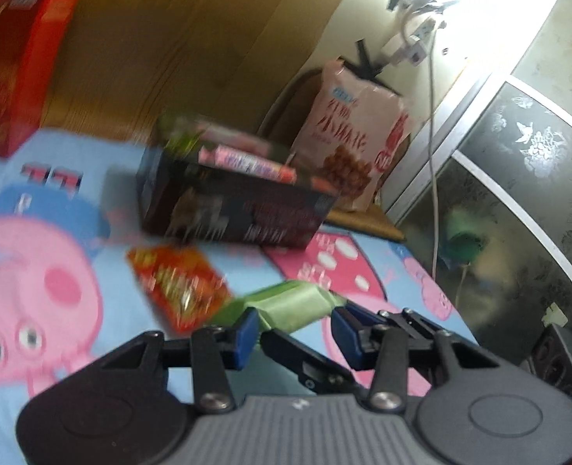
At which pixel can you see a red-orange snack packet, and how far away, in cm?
[176,283], 21.0 cm

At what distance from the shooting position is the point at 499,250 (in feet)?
1.769

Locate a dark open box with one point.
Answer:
(235, 209)

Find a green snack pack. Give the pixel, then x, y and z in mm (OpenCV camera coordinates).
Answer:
[293,308], at (4, 44, 165)

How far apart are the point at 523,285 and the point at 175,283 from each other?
685 mm

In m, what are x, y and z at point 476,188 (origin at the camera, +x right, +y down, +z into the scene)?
(0.462, -0.113, 0.589)

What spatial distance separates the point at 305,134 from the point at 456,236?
45.9cm

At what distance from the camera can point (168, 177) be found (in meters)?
0.220

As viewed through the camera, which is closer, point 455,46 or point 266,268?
point 266,268

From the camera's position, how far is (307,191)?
30.1 cm

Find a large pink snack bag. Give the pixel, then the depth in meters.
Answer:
(352, 142), 0.469 meters

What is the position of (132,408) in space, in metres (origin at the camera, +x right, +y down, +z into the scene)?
(-0.036, 0.040, 0.051)

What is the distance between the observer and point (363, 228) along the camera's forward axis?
20.24 inches

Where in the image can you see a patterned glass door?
(527, 213)

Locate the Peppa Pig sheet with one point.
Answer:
[40,275]

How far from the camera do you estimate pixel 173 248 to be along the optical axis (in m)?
0.246

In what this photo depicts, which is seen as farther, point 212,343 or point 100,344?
point 100,344

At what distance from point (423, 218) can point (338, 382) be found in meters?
0.687

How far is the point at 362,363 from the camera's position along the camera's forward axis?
0.100m

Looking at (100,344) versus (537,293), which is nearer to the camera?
(100,344)

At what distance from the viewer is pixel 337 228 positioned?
0.472m

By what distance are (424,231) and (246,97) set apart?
556mm

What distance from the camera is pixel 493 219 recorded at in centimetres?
55.3
